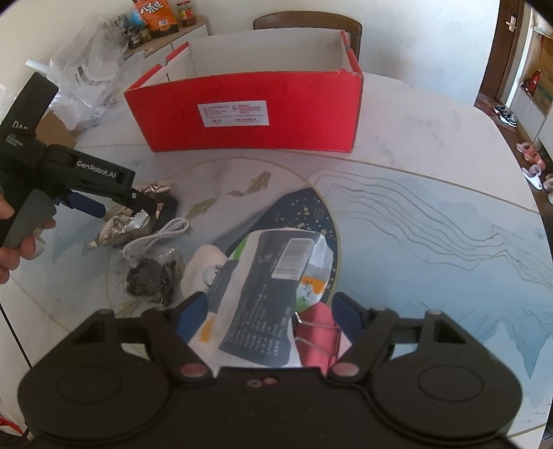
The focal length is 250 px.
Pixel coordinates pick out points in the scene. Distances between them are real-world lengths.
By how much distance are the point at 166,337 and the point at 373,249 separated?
0.676 feet

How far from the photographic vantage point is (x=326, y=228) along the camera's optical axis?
247mm

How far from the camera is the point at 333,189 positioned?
272 millimetres

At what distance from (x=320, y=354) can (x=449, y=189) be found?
0.250 m

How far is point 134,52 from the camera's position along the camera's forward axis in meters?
0.740

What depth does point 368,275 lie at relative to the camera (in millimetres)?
217

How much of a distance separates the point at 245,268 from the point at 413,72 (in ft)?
3.965

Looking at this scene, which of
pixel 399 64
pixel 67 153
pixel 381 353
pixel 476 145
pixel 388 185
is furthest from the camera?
pixel 399 64

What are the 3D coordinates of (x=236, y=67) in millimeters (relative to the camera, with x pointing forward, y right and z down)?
(402, -62, -311)

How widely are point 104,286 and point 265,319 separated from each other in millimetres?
211

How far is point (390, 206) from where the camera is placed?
25.3cm

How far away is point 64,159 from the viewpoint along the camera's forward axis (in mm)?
143

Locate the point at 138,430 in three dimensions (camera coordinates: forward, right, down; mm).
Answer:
(34, -25, 37)

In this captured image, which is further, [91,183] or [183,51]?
[183,51]

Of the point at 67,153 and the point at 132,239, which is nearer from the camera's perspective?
the point at 67,153

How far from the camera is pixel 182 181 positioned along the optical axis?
303 mm

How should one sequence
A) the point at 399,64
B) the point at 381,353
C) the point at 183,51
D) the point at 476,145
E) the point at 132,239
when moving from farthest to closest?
the point at 399,64 → the point at 183,51 → the point at 476,145 → the point at 132,239 → the point at 381,353

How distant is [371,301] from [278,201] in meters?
0.137

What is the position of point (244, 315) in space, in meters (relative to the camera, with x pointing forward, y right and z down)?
(0.129, -0.014, 0.042)

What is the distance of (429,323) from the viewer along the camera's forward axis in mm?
74

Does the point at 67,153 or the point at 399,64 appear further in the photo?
the point at 399,64

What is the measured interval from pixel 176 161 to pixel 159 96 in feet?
0.319

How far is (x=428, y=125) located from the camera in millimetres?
326
